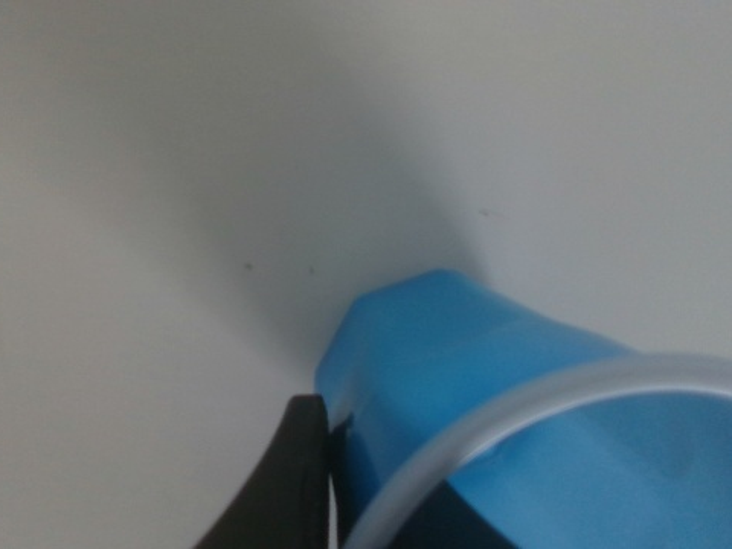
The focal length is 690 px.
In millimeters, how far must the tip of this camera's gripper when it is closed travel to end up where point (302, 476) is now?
31

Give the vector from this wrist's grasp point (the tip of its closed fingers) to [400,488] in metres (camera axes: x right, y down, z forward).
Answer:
(0.007, -0.003, -0.033)

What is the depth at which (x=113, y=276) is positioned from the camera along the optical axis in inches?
5.92

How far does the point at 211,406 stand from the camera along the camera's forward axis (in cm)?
16.1

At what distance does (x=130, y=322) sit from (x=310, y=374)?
0.043 metres

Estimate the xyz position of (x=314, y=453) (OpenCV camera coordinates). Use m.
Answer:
(-0.007, 0.025, 0.095)

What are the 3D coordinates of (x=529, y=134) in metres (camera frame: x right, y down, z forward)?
(0.035, -0.030, 0.150)

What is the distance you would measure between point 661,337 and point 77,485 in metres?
0.143

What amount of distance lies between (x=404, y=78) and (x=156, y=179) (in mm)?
57

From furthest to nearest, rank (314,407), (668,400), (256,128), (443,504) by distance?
(668,400)
(256,128)
(314,407)
(443,504)

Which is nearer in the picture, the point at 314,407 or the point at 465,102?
the point at 314,407

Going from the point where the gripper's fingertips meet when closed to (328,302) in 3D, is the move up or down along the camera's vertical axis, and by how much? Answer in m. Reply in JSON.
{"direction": "up", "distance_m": 0.023}

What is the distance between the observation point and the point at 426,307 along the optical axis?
15.6 centimetres

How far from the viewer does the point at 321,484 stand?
3.65 inches

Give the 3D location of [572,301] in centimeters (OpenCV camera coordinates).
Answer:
(4.7, 0.6, 16.1)

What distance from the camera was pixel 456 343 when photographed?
153 millimetres

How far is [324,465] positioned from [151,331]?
0.242 ft

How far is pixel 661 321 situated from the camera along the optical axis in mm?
165

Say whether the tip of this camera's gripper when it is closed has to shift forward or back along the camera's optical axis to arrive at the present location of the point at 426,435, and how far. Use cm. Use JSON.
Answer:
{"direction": "forward", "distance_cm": 2.5}

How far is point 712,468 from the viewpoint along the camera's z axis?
16.8 cm

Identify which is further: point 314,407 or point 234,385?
point 234,385

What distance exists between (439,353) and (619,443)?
49 millimetres

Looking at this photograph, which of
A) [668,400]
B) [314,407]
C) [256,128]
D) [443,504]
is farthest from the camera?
[668,400]

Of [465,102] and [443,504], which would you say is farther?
[465,102]

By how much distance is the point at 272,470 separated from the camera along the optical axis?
9.0 cm

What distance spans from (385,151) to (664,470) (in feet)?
0.323

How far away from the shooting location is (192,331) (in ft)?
0.509
